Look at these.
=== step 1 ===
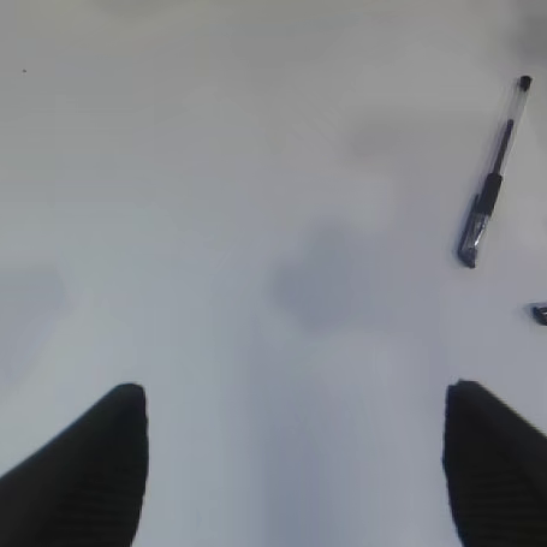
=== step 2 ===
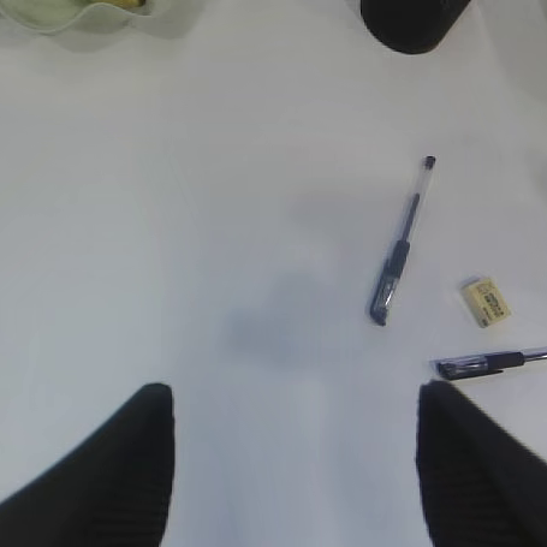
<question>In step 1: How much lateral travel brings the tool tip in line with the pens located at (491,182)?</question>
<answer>right: 131 millimeters</answer>
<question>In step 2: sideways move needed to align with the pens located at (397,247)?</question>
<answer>right: 76 millimeters</answer>
